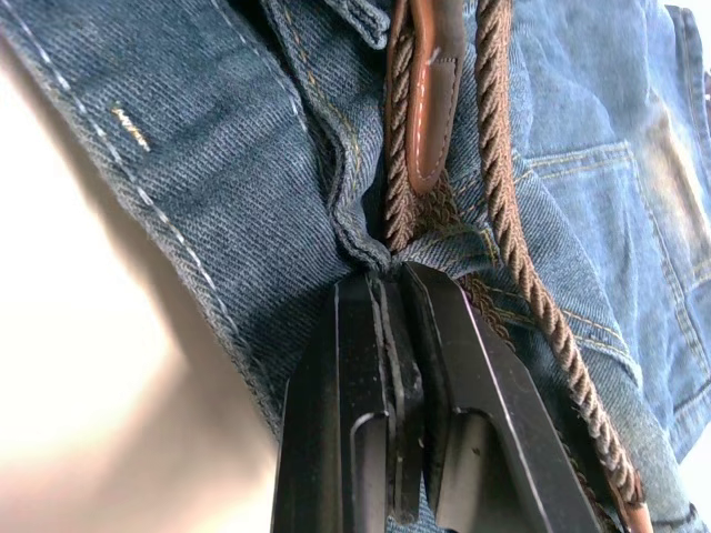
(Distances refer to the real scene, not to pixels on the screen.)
The spot at pixel (x=139, y=96) lies at a distance from the spot at pixel (x=210, y=103) of about 1.2 cm.
Relative to the camera, the spot at pixel (x=154, y=470) sits at a depth of 8.3 cm.
A straight line from the spot at pixel (x=220, y=199) to the spot at pixel (x=157, y=380) would be 3.8 cm long.
The range from the camera to the spot at pixel (x=220, y=199) is 8.1 cm.
The spot at pixel (x=157, y=380) appears at a camera distance of 8.4 cm.
From the viewpoint of this photo, the spot at pixel (x=139, y=96) is 7.6 cm away.
Along the camera's viewing axis, the spot at pixel (x=210, y=103) is 8.3 cm out.
